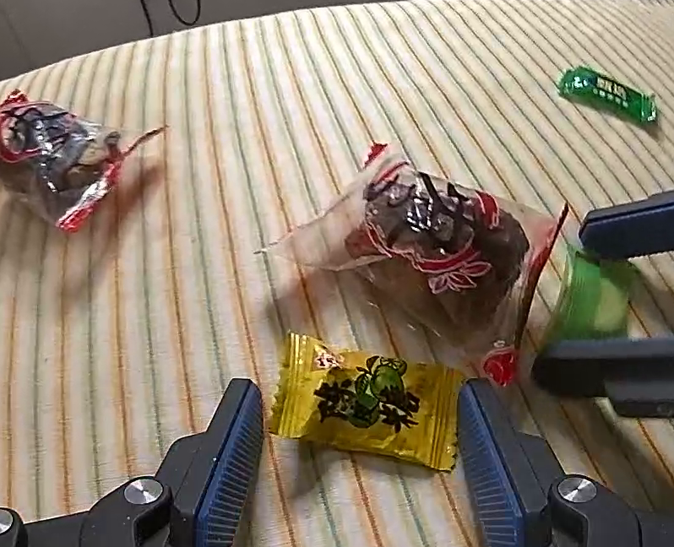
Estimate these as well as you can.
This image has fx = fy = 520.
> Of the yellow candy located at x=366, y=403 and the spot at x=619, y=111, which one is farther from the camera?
spot at x=619, y=111
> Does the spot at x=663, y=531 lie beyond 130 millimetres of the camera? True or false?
false
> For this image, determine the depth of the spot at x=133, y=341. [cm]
14.0
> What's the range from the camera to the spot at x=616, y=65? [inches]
8.9
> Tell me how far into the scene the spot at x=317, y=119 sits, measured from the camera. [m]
0.195
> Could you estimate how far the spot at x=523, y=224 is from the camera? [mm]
139
